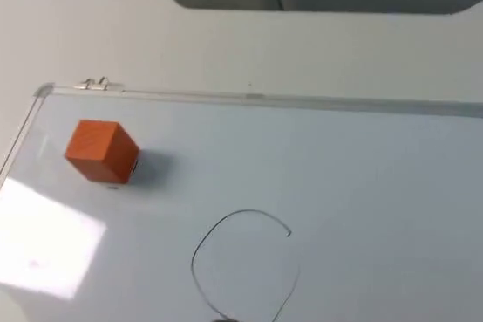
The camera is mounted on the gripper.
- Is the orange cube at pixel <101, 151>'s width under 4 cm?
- no
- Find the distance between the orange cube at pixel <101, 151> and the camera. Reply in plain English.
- The depth of the orange cube at pixel <101, 151> is 0.552 m.
